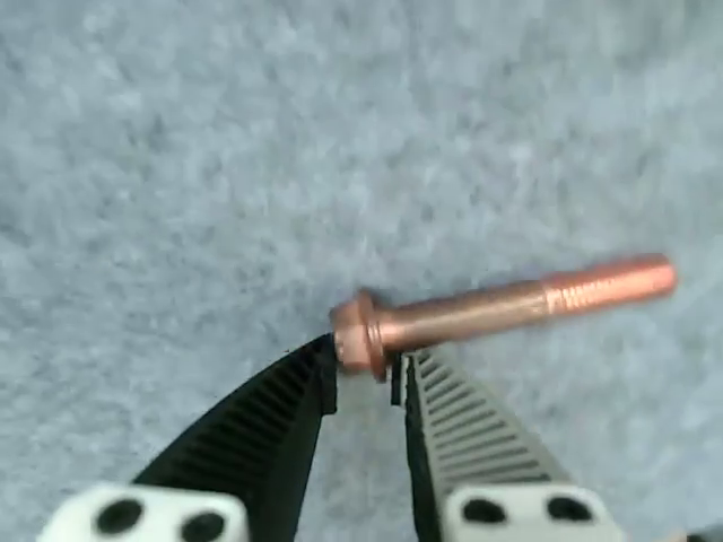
(1) How far away does the spot at x=158, y=154 sit from the point where this was shot? Tell me briefly.
Solution: Seen from the camera, the spot at x=158, y=154 lies at a depth of 3.8 in.
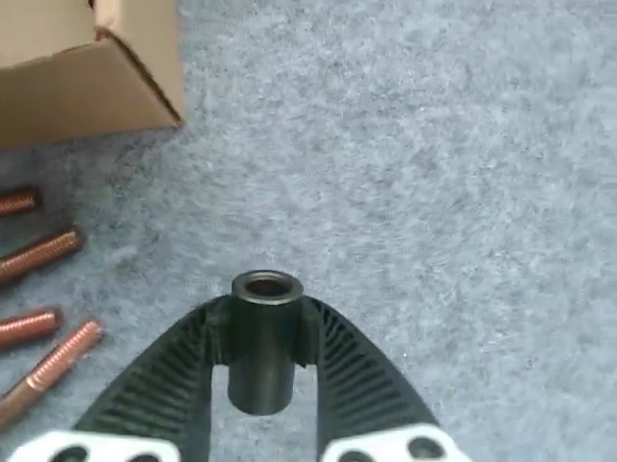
(2) How far away does the spot at x=98, y=214 sit from the point where this was shot? Tell me briefly.
Solution: Seen from the camera, the spot at x=98, y=214 lies at a depth of 6.3 in.
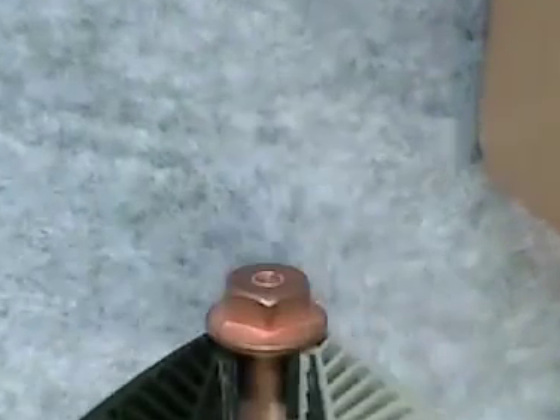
(3) How far away does the bolt at x=264, y=317 sit from the point where this was shot? Tell me briefly.
Solution: Seen from the camera, the bolt at x=264, y=317 lies at a depth of 4.3 in.
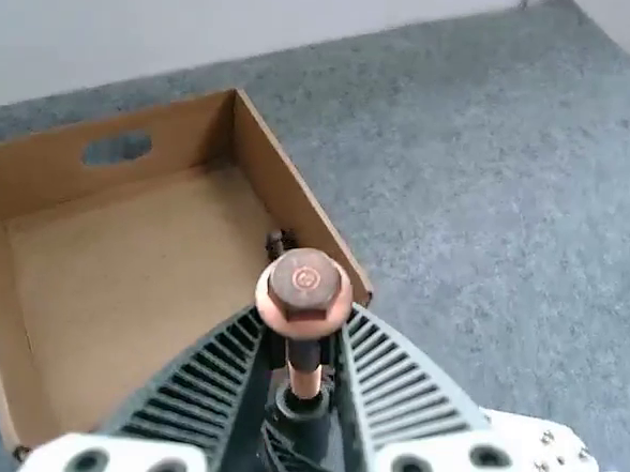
(4) How far away does the copper bolt at x=303, y=285 sit from the point where this was shot? Tell me briefly.
Solution: Seen from the camera, the copper bolt at x=303, y=285 lies at a depth of 4.2 in.
